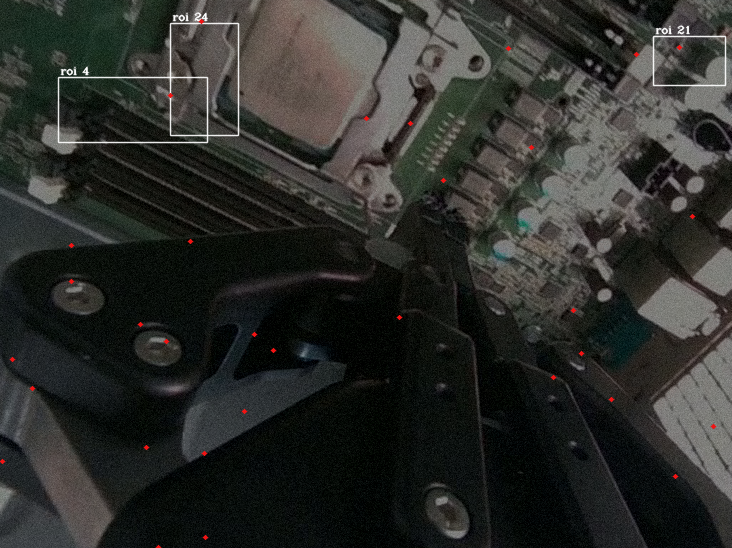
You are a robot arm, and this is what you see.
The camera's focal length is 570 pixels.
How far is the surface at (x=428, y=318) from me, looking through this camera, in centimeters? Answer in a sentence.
The camera is 10.0 cm from the surface at (x=428, y=318).
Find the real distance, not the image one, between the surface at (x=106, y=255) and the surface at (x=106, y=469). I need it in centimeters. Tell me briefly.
Estimated: 3.1 cm.
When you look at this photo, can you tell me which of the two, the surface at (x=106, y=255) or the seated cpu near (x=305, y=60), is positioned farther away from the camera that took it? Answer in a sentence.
That's the seated cpu near (x=305, y=60).
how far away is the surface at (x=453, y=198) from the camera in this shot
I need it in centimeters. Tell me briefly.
Maybe 19.8 cm.
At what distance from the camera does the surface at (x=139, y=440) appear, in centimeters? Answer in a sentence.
It's about 7.1 cm away.
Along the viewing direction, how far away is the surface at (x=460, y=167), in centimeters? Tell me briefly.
Roughly 19.9 cm from the viewpoint.
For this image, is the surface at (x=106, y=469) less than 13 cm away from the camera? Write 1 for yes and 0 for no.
1
